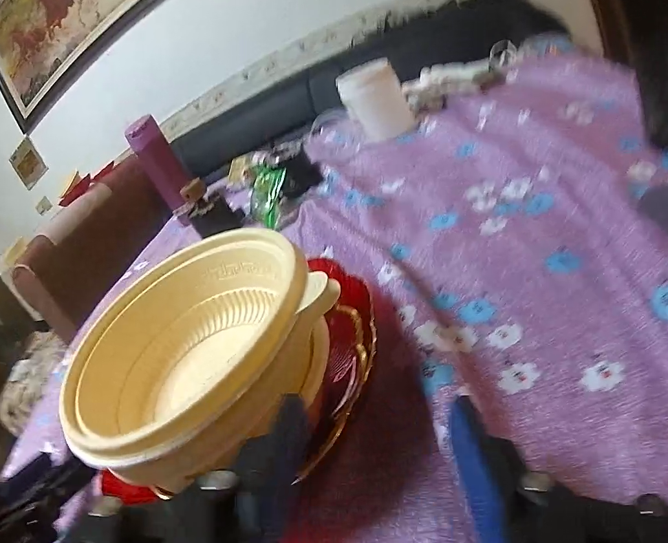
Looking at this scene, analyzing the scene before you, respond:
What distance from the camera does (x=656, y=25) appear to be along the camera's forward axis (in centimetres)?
14.5

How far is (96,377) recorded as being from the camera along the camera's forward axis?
183mm

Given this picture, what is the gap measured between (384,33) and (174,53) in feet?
3.333

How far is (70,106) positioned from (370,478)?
2.501 metres

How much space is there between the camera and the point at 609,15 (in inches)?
41.37

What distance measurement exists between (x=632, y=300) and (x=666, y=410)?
0.237ft

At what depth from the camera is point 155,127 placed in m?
0.640

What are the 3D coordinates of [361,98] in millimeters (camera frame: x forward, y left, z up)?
(516, -34, 242)

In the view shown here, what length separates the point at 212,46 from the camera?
1.619 meters

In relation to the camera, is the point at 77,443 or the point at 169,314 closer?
the point at 77,443

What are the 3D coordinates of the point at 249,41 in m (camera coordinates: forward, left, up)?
(1.601, 0.416, 1.070)

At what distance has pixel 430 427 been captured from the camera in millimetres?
183

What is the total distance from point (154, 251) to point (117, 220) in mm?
1155

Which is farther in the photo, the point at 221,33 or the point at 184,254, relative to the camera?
the point at 221,33

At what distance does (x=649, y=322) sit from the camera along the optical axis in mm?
156

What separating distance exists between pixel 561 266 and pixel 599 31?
169.5 centimetres

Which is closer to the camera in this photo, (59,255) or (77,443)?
(77,443)

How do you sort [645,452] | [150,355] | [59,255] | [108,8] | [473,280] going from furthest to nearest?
[108,8] > [59,255] > [473,280] > [150,355] > [645,452]

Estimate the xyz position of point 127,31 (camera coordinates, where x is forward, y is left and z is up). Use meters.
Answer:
(1.555, 1.083, 1.233)

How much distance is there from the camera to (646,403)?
5.10 inches

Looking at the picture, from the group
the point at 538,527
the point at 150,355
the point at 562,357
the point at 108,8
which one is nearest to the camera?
the point at 538,527

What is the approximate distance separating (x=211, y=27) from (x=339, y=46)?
620 millimetres

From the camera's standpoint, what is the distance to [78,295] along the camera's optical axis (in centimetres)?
134.6
